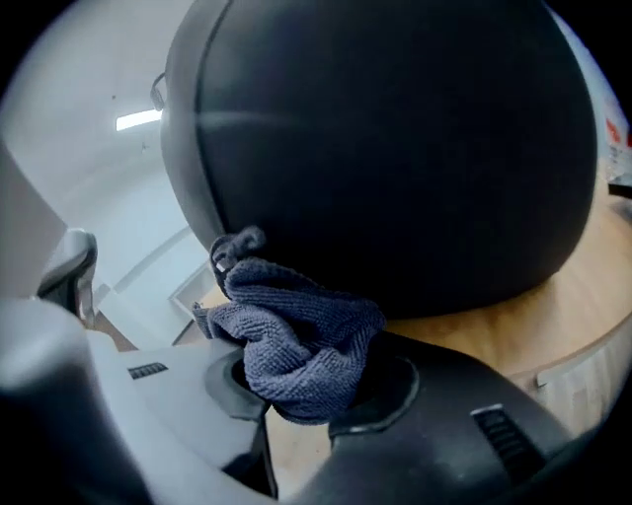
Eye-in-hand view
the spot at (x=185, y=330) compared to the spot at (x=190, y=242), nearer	the spot at (x=185, y=330)
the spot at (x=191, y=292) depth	2.34 m
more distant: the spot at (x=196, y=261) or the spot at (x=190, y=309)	the spot at (x=196, y=261)
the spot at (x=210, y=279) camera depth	2.75 m
